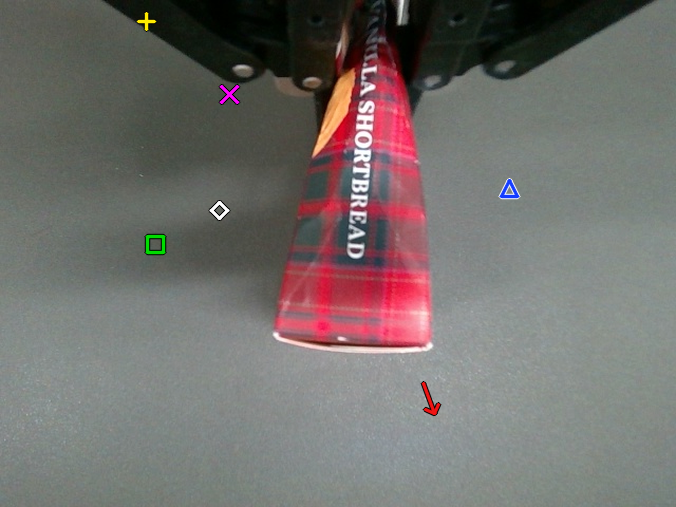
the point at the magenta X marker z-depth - 21 cm.
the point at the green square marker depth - 19 cm.
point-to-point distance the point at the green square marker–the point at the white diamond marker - 3 cm.
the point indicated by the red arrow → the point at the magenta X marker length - 18 cm.
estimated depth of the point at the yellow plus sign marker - 9 cm.
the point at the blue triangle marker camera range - 21 cm.
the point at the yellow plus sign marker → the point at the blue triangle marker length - 18 cm.
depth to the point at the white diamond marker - 20 cm.
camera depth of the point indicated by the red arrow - 19 cm.
